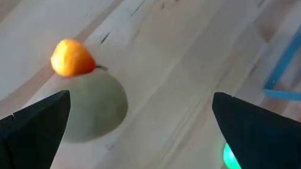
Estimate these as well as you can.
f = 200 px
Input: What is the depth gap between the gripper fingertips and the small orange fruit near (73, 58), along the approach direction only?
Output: 5.0cm.
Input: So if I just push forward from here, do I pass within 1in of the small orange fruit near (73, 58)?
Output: No.
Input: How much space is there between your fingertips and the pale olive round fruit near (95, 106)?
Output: 4.4cm.
